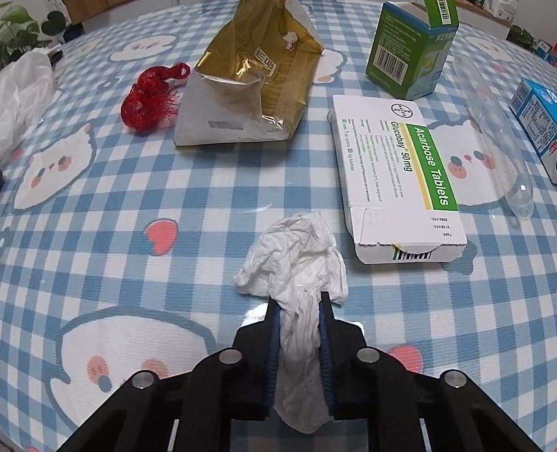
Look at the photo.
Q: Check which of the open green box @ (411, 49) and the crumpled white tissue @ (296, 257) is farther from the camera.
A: The open green box
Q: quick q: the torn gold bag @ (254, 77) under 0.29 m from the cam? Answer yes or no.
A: Yes
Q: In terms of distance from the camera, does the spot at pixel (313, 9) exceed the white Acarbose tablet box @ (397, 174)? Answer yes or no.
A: Yes
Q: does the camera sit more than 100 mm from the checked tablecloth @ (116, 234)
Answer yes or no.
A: Yes
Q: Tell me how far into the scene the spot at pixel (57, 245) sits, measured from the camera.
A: 15.2 cm
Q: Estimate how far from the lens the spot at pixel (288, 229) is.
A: 13.4 cm
